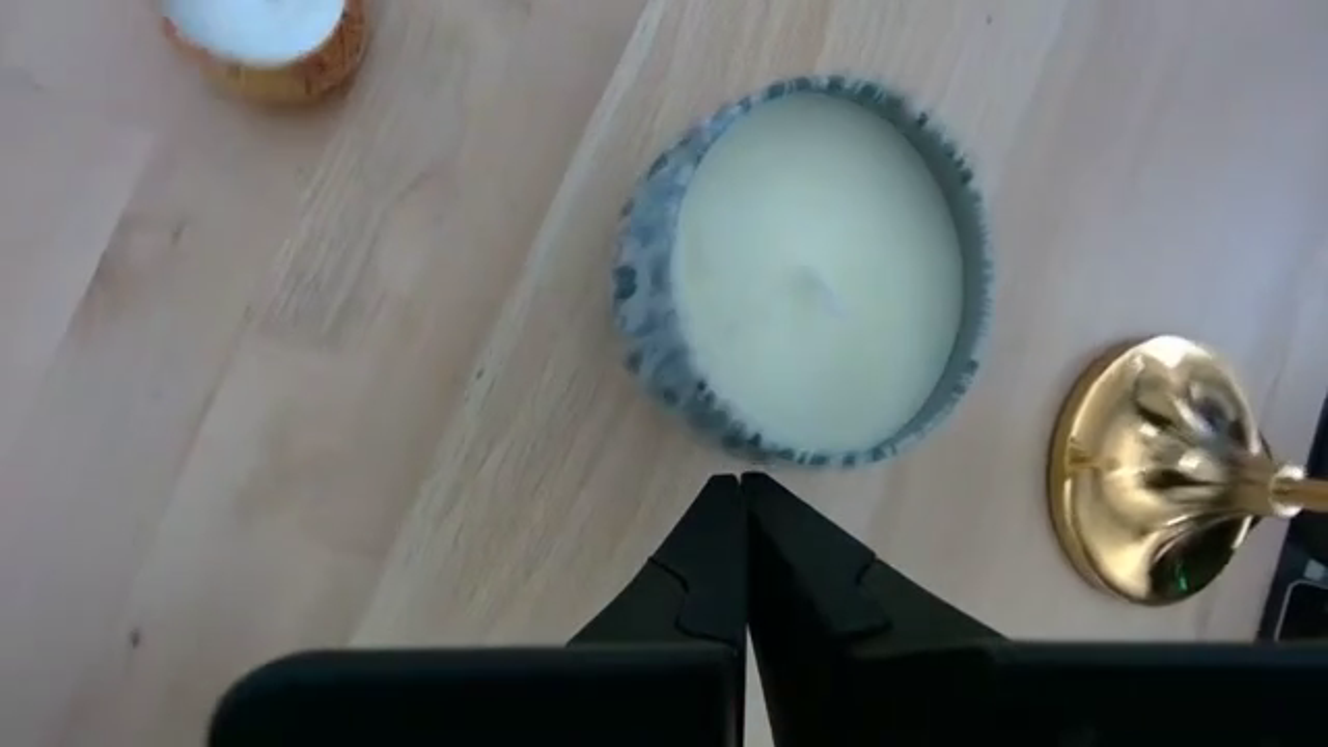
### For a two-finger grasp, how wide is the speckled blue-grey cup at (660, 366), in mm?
roughly 62 millimeters

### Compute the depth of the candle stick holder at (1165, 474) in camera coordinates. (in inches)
roughly 6.2 inches

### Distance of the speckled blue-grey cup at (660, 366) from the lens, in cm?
roughly 10.0 centimeters

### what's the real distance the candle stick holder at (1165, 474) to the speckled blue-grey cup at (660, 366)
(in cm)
roughly 13.3 centimeters

